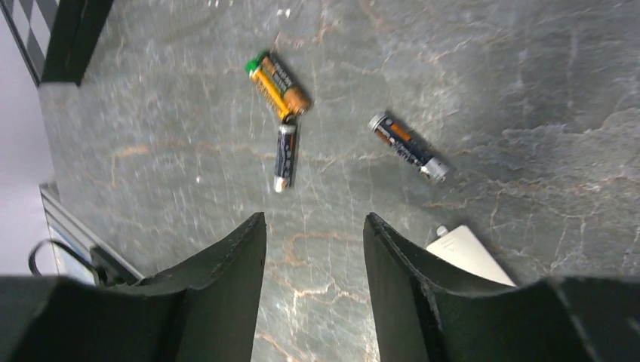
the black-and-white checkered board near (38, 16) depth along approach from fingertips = 8.4 in
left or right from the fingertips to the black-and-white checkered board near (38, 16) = left
